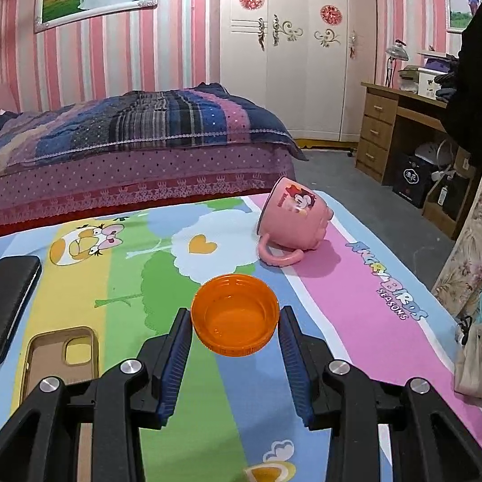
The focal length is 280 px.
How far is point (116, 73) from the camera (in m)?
2.21
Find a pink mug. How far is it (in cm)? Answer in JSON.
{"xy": [295, 218], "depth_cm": 29.2}
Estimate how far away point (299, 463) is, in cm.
14.1
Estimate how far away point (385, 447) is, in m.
0.14
